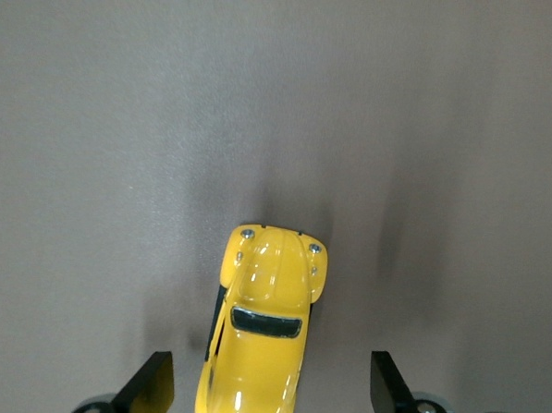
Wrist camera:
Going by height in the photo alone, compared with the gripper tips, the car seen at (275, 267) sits higher.
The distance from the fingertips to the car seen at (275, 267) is 4.7 centimeters.
